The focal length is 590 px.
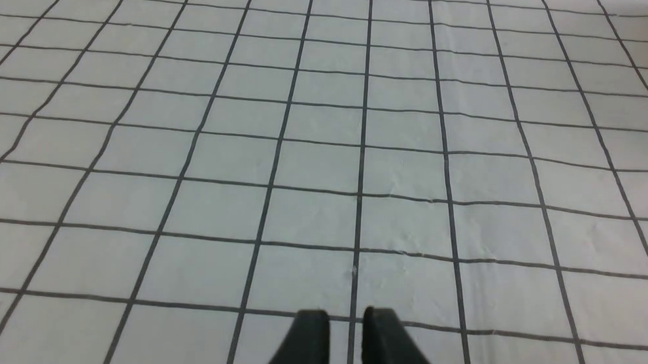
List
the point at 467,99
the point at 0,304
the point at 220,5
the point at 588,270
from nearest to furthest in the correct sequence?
the point at 0,304 → the point at 588,270 → the point at 467,99 → the point at 220,5

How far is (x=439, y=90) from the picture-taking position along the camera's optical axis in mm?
389

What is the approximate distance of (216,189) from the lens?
0.307m

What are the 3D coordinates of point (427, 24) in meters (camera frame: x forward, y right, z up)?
(0.456, 0.080, 0.121)

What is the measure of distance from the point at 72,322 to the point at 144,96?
165 millimetres

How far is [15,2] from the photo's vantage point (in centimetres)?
44.5

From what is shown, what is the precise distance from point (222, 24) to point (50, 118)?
149mm

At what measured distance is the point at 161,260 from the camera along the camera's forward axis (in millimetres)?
270

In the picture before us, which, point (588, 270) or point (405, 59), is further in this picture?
point (405, 59)

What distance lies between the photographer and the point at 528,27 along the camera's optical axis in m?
0.462

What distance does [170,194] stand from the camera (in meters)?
0.303

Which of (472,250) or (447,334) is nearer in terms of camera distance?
(447,334)

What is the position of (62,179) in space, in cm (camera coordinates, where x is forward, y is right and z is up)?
(30.7, -13.5, 0.1)

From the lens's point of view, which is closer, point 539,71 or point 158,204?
point 158,204

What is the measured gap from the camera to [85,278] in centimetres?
26.0

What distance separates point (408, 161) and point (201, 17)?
0.209 metres

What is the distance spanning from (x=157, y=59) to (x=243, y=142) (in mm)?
108

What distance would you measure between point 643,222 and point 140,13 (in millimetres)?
362

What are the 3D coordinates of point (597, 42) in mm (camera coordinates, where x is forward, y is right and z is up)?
(448, 205, 104)

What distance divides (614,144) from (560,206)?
2.94 inches

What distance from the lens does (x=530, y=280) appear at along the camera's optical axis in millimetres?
273

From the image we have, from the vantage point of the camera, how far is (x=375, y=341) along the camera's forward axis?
0.345ft

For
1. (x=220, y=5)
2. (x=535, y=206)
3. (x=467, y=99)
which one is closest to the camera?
(x=535, y=206)
